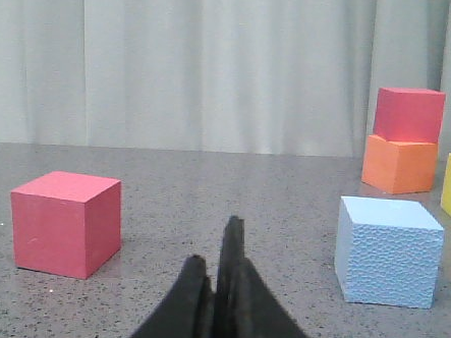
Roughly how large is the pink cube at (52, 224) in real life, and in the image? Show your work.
Actual size ≈ 8.0 cm
Edge pixels: (13, 224), (120, 224)
Apparent size = 120 − 13 = 107 px
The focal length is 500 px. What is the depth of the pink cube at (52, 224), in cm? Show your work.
Distance = focal length × actual size / apparent size = 500 × 8.0 / 107 = 37.4 cm
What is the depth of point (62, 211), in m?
0.357
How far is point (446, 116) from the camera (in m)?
0.778
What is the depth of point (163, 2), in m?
0.733
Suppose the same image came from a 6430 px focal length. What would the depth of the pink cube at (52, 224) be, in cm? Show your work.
Distance = focal length × actual size / apparent size = 6430 × 8.0 / 107 = 480.7 cm
